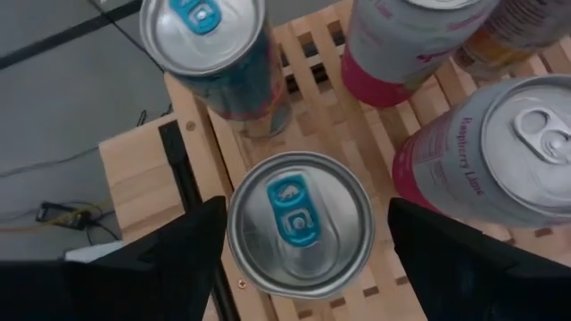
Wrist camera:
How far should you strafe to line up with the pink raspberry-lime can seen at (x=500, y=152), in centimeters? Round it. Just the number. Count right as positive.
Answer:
7
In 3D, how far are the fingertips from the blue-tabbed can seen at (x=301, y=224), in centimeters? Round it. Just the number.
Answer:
1
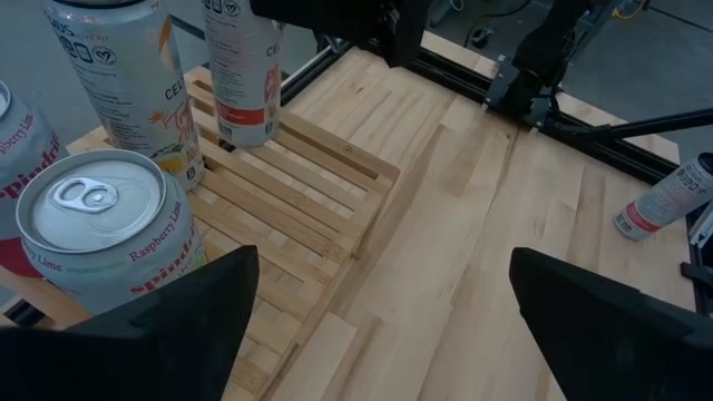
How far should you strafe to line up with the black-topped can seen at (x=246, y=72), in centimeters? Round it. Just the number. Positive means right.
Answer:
-10
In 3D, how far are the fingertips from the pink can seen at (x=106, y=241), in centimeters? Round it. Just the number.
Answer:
12
